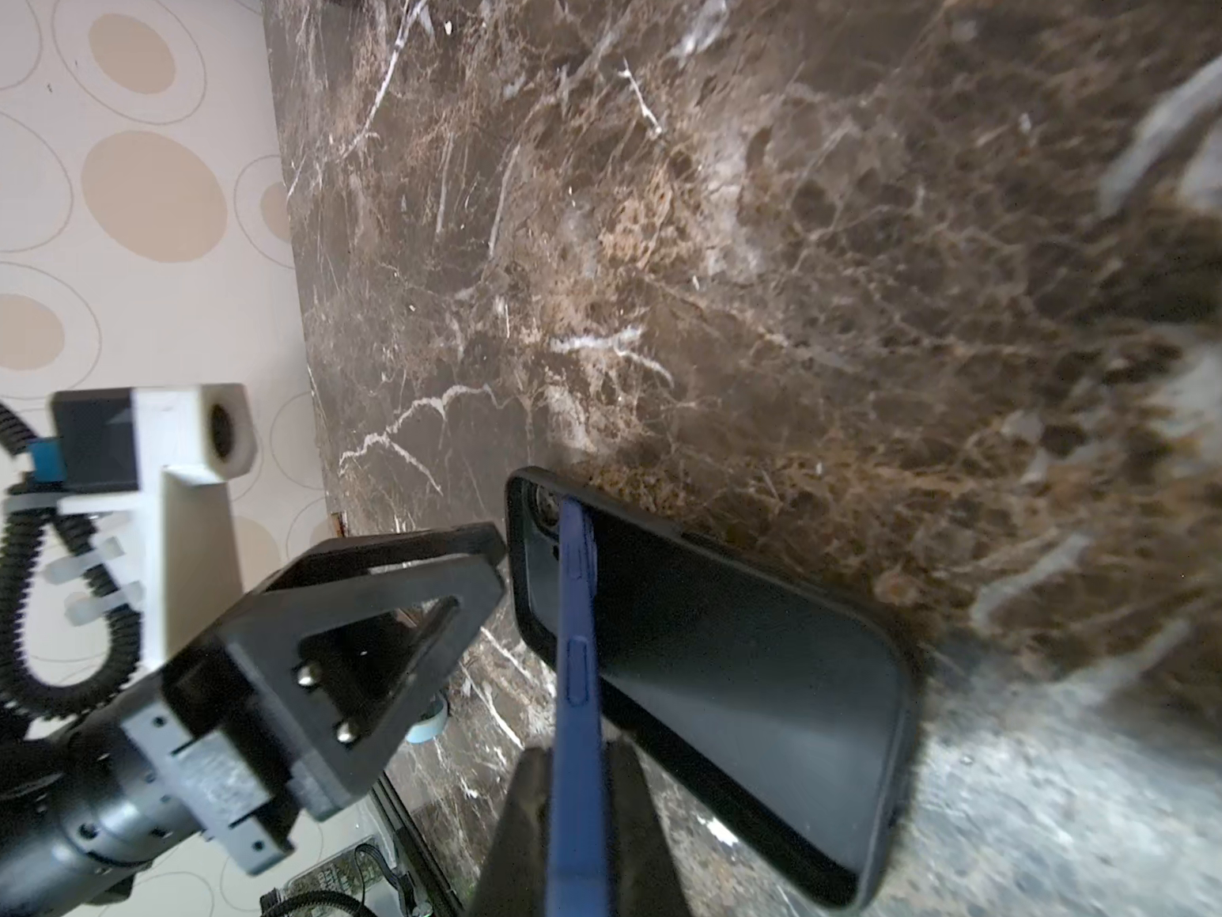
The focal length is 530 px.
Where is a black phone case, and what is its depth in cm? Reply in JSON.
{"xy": [758, 677], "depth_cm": 13.5}
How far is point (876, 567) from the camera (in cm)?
11.4
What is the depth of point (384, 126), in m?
0.29
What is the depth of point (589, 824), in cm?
7.0
